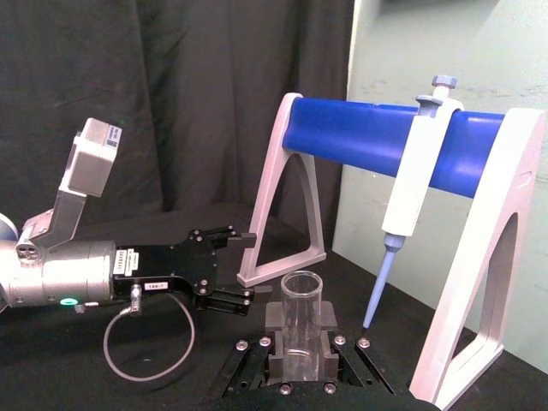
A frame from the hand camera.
Could you check which is nearer to the camera, the spot at (222, 380) or the spot at (347, 320)? -> The spot at (222, 380)
Give me the depth of the spot at (148, 104). Give it in cm. -> 68cm
Not the pixel distance, the real one: how far is the spot at (148, 104) from the spot at (21, 211) (cm)? -> 32cm
How far apart, point to point, are the spot at (347, 320) and the spot at (62, 359) (cm)? -> 35cm
The spot at (21, 211) nearer to the lens than the spot at (62, 359)? -> Nope
In terms of distance from the camera, does the spot at (261, 233) exceed the spot at (285, 238)? -> Nope
In three-dimensional space, how far apart are the spot at (285, 238) and the spot at (222, 380) (cm)? -> 56cm
